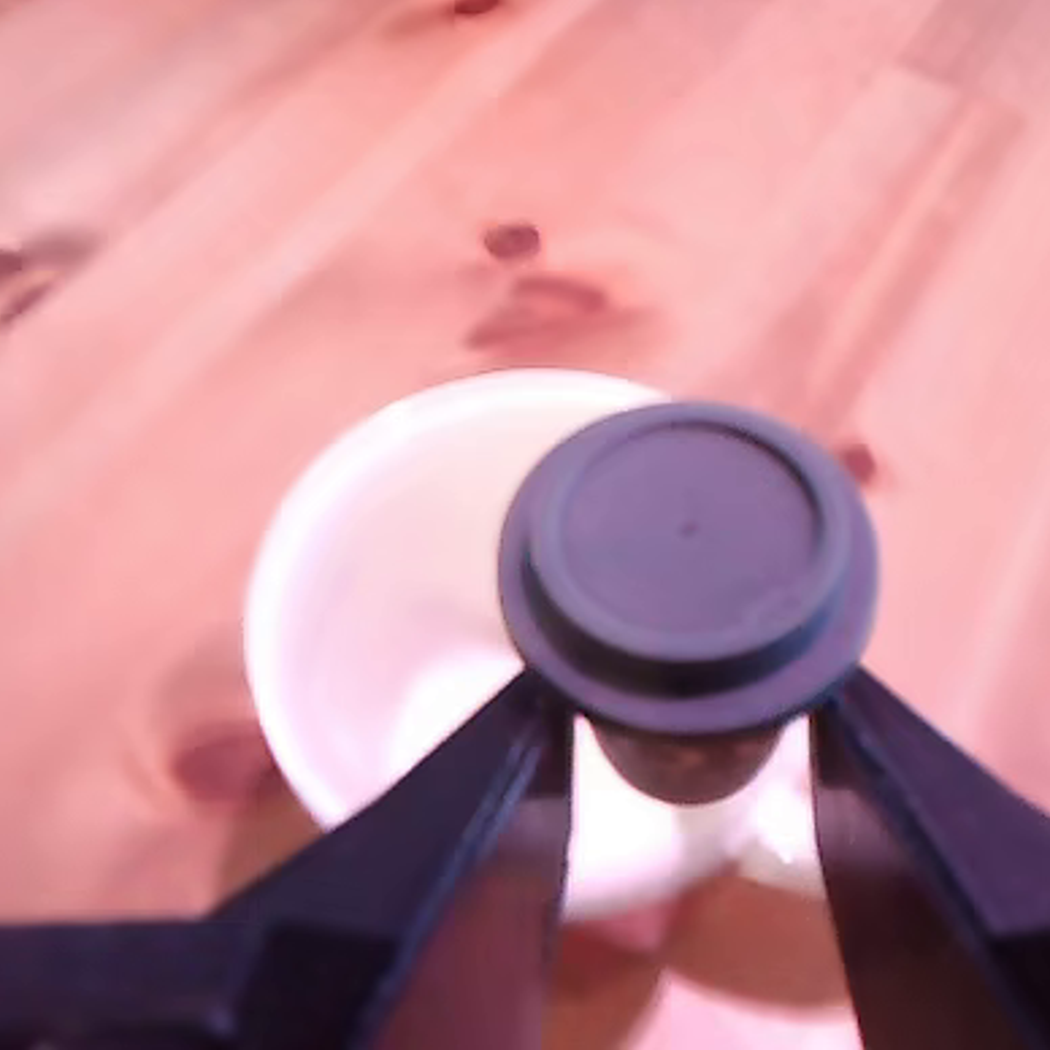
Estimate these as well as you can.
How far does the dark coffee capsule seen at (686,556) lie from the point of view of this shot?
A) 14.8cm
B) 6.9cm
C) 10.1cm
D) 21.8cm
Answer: C)
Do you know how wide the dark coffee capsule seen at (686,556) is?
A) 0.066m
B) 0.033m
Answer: B)
